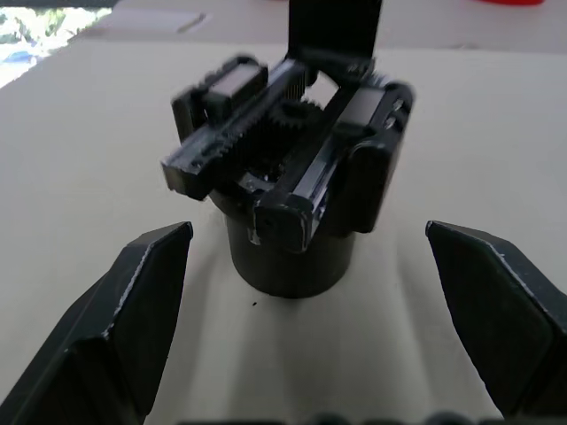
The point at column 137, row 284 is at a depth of 2.6 in.
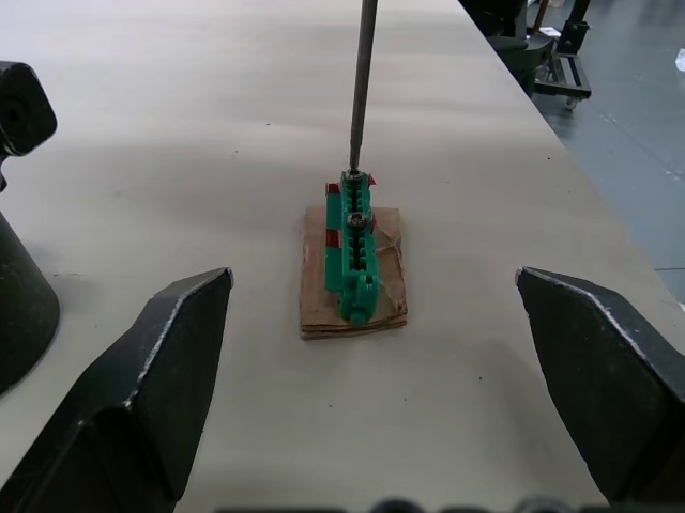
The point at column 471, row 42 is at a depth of 11.1 in.
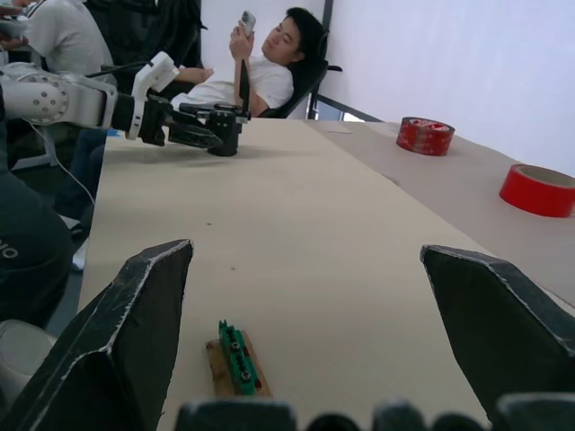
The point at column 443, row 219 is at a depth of 17.1 in.
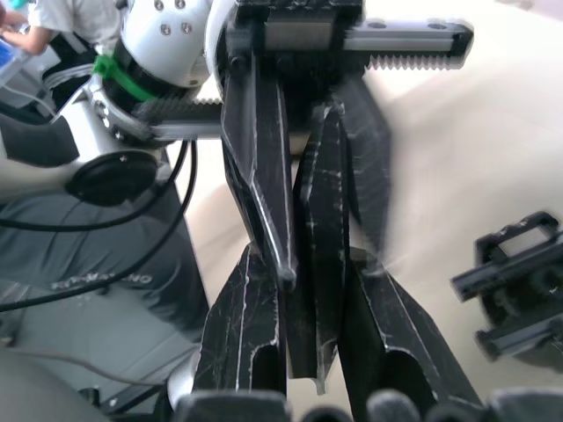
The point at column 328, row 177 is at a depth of 2.8 in.
